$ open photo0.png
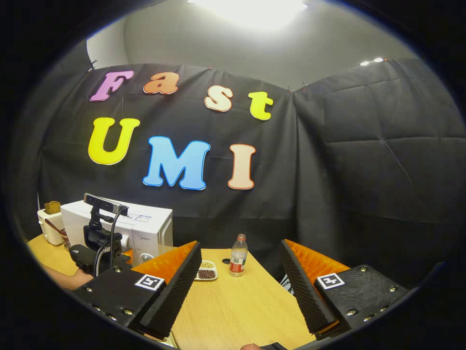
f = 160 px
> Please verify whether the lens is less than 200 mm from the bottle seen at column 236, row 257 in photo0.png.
No
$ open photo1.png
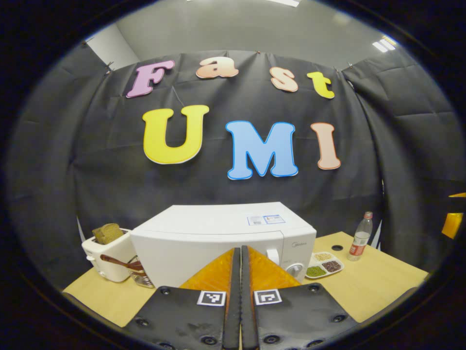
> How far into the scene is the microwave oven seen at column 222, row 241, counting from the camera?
~280 mm
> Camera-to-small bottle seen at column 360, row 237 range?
~379 mm
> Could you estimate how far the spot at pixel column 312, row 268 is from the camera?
~408 mm
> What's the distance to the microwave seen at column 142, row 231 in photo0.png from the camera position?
~358 mm
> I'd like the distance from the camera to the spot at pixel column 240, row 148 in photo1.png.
~735 mm
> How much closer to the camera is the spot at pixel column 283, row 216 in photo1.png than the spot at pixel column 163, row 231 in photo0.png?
63 mm
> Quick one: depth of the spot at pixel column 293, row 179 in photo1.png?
~755 mm
